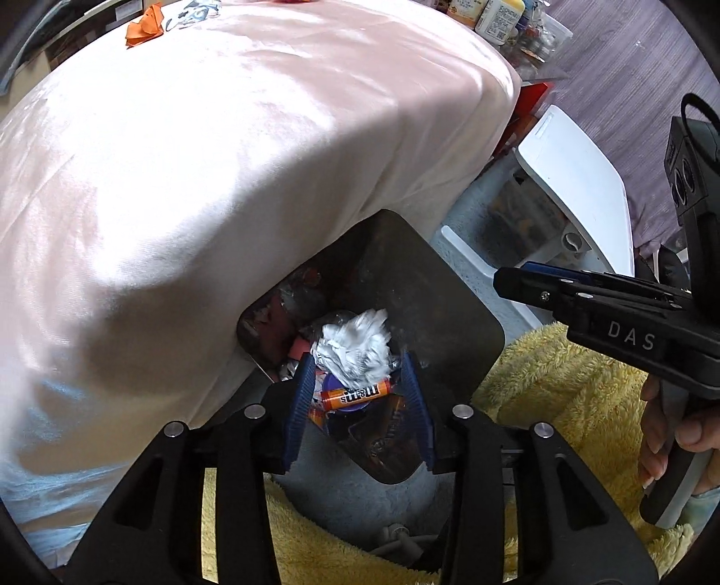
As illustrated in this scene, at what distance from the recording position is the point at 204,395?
189mm

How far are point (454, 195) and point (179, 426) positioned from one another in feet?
1.069

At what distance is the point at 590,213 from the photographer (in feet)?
1.147

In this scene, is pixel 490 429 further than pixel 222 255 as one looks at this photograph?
No

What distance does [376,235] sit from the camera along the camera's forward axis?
11.58 inches

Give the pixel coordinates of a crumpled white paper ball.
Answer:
(355, 351)

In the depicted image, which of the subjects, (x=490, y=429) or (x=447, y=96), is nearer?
(x=490, y=429)

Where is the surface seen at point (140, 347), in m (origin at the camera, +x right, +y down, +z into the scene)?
(-0.079, 0.021, 0.075)

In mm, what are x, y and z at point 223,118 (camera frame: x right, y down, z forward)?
(-51, -64, 80)

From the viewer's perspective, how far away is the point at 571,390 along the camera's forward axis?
23.3 cm

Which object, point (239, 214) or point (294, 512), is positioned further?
point (294, 512)

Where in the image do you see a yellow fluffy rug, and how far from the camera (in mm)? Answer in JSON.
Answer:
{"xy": [562, 383], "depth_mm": 250}

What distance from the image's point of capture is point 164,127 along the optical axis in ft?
0.244

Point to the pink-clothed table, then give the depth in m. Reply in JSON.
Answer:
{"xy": [224, 157], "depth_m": 0.074}

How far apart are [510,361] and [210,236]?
1.309 feet

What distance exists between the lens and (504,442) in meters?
0.063

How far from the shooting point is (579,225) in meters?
0.331

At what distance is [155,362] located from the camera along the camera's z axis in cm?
9.2

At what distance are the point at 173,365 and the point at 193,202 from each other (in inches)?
3.64

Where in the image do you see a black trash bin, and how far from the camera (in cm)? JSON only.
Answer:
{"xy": [450, 293], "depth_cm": 27.7}

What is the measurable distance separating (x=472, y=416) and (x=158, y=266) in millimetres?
103
